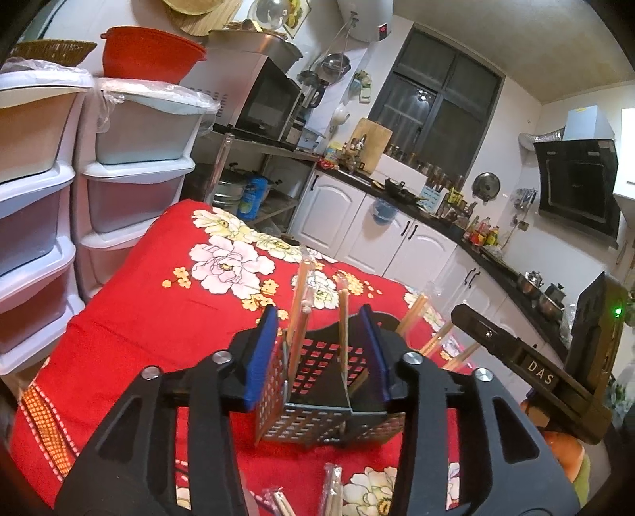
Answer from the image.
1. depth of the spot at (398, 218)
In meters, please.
Around 1.72 metres.
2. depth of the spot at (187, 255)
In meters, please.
Around 0.41 metres.
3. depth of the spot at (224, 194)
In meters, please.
Around 0.78 metres.
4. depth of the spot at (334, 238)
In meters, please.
Around 1.89 metres.
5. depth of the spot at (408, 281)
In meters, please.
Around 1.87 metres.
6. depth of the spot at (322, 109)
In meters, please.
Around 1.79 metres.
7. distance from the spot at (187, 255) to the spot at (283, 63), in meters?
Around 0.73 metres.
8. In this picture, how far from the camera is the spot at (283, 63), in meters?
Around 0.66 metres.
